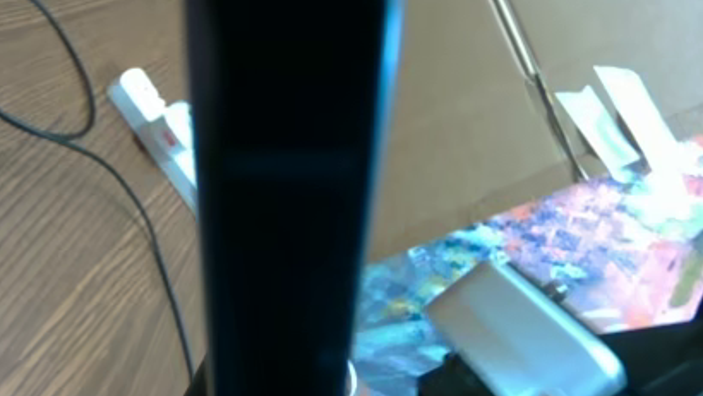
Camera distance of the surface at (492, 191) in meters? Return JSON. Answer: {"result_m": 1.055}
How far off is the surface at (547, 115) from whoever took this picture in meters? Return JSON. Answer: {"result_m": 0.998}
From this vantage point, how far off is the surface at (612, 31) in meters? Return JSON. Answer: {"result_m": 0.940}
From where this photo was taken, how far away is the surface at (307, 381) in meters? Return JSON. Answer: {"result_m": 0.056}
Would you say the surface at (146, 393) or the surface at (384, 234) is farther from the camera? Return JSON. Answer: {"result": "surface at (384, 234)"}
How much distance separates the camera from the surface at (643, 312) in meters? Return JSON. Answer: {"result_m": 1.154}
